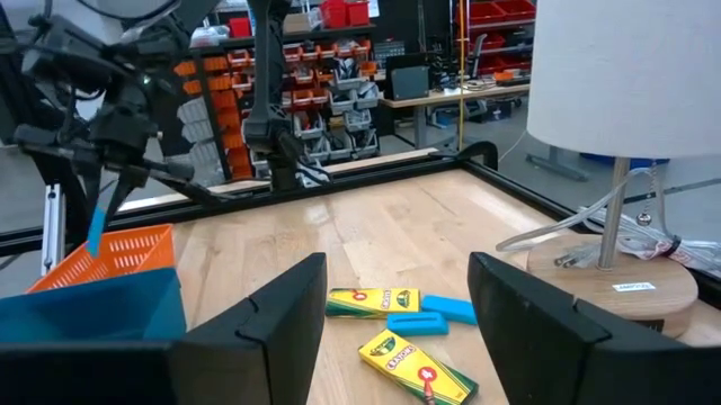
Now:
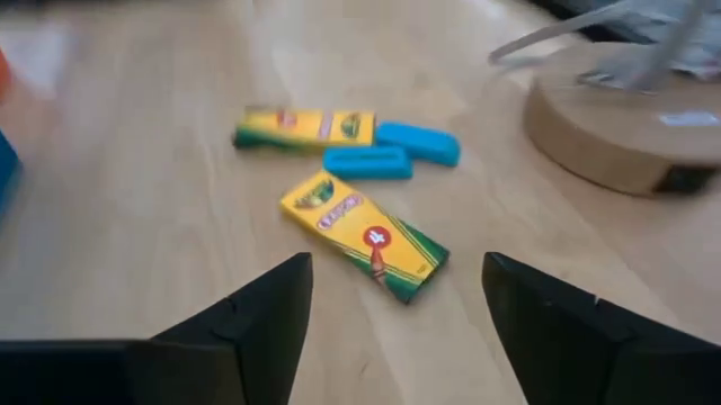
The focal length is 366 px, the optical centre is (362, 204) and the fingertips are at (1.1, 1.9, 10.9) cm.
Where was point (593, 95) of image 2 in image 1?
[566, 272]
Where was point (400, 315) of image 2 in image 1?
out of view
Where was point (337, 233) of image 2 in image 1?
[399, 371]
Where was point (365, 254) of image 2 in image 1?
[420, 385]
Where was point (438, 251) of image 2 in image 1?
[469, 383]
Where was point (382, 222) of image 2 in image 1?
[430, 364]
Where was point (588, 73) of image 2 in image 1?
[561, 258]
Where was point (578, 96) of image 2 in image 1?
[556, 274]
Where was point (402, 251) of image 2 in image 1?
[445, 383]
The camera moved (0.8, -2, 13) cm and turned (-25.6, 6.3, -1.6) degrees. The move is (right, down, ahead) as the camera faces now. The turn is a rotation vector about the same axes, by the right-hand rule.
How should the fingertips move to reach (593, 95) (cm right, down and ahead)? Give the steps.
In image 1: (566, 272)
Lens distortion: small
With the camera's turn undone = (566, 272) rotated by (25.6, -6.3, 1.6) degrees = (519, 111)
Shift in x = 519 - 593 = -74 px
Pixels from centre = 519 - 362 = 157 px
Depth = (focal length * move right - pixels from centre * move ahead) / shift = (366 * 0.8 - 157 * 13) / (-74) = (292.8 - 2041) / (-74) = -1748.2 / (-74) = 23.6 cm
Right of the camera ~ 15.1 cm
Down from the camera ~ -7.2 cm
From the fingertips = (right, down, depth) - fingertips = (15.1, -7.2, 23.6) - (1.1, 1.9, 10.9) = (14.0, -9.1, 12.7) cm
Would closing now pinch that exact spot? no
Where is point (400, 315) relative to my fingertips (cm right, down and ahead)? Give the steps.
In image 1: out of view, so can't triangulate
Depth by eye ~ 18.1 cm
Right of the camera = (x - centre x) * depth / focal length = (400 - 362) * 18.1 / 366 = 1.9 cm
Down from the camera = (y - centre y) * depth / focal length = (315 - 204) * 18.1 / 366 = 5.5 cm
From the fingertips = (right, down, depth) - fingertips = (1.9, 5.5, 18.1) - (1.1, 1.9, 10.9) = (0.8, 3.6, 7.2) cm
Would closing now pinch that exact spot? no
